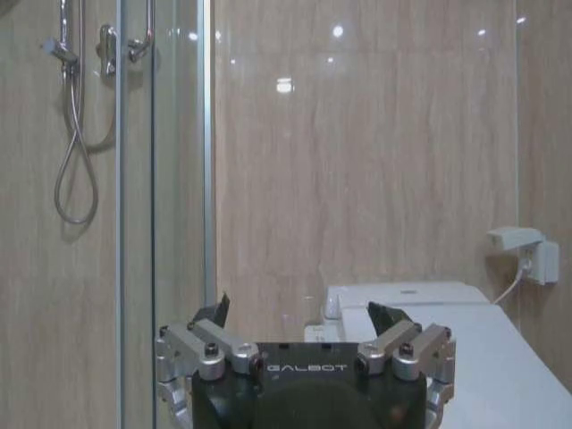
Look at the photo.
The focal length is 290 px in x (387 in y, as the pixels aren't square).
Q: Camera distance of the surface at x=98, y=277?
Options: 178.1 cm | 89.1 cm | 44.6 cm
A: 89.1 cm
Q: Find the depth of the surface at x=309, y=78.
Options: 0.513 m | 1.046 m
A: 1.046 m
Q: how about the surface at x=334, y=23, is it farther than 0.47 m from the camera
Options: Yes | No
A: Yes
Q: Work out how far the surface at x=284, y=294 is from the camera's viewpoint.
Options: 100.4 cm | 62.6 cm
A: 100.4 cm
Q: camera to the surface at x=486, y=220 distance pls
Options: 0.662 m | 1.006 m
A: 1.006 m
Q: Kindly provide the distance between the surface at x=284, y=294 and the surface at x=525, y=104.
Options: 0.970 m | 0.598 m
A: 0.970 m
